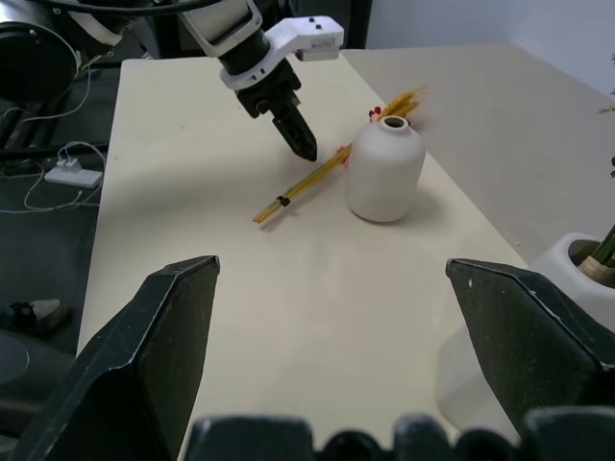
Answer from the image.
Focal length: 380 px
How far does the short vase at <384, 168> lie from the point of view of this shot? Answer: Approx. 337 mm
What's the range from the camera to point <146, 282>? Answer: Approx. 74 mm
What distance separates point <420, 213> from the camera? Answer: Approx. 398 mm
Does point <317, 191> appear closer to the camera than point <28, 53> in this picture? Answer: Nope
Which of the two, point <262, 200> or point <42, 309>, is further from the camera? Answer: Point <42, 309>
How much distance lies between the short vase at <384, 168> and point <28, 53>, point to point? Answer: Approx. 286 mm
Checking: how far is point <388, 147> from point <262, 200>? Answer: Approx. 140 mm
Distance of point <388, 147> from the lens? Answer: Approx. 332 mm
